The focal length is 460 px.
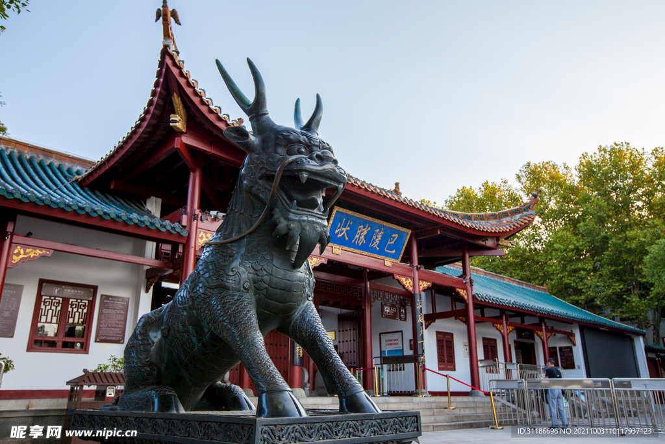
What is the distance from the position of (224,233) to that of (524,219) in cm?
1047

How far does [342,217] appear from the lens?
8383 millimetres

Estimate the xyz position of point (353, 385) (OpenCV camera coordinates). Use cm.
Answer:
(8, 62, 175)

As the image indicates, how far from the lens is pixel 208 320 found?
5.79 feet

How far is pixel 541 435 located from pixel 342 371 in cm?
640

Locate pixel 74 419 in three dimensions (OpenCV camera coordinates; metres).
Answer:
(-1.16, 0.89, 2.09)

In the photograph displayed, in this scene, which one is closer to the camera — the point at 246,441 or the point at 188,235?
the point at 246,441

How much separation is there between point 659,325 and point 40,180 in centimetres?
2289

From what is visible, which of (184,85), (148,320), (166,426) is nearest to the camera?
(166,426)

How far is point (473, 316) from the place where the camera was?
10617mm

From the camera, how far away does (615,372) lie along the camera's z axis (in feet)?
53.6

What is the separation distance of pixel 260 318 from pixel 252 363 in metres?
0.27

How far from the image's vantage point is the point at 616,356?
16672mm

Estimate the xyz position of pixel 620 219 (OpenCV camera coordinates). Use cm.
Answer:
(1245, -11, 2005)

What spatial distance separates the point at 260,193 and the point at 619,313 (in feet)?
69.7

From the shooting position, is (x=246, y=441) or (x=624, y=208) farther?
(x=624, y=208)

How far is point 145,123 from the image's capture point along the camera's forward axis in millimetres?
6285

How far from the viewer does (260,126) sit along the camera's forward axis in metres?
1.89

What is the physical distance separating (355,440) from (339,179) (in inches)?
36.0

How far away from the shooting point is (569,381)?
7.52 meters

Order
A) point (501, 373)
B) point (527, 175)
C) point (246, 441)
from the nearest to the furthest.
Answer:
point (246, 441) < point (501, 373) < point (527, 175)

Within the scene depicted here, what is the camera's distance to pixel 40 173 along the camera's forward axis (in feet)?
24.3
